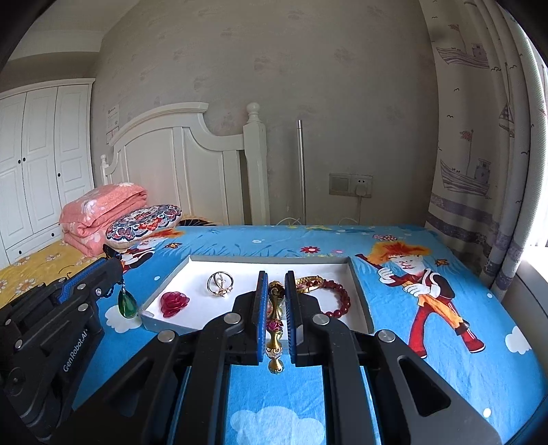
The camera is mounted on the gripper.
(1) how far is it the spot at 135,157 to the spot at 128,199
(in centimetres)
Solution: 31.2 centimetres.
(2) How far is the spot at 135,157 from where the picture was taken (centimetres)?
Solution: 113.2 centimetres.
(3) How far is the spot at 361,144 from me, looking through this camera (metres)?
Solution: 0.735 metres.
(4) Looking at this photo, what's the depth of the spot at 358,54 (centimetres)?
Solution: 59.3 centimetres.
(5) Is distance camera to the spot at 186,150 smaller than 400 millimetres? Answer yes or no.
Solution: No.
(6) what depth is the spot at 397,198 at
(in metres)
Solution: 0.750 metres.
